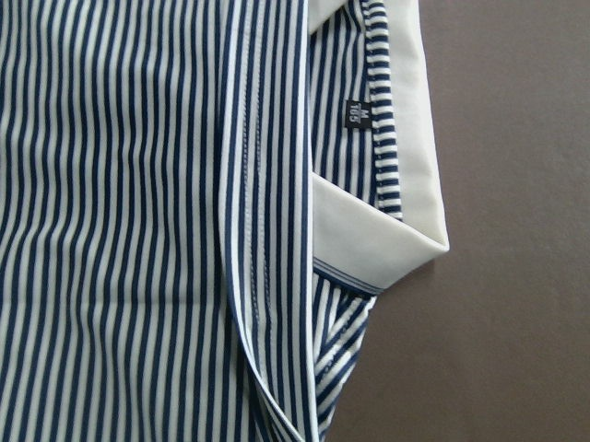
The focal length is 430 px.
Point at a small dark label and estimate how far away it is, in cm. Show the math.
Pixel: (357, 119)
Endpoints: (358, 101), (358, 127)
Span in the image = 127 - 101 = 26 px
True span ~ 1.3 cm
Depth = focal length * true span / span in the image = 430 * 1.3 / 26 = 21.5 cm
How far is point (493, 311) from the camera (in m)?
0.20
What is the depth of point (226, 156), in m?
0.20
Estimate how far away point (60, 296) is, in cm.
19.8
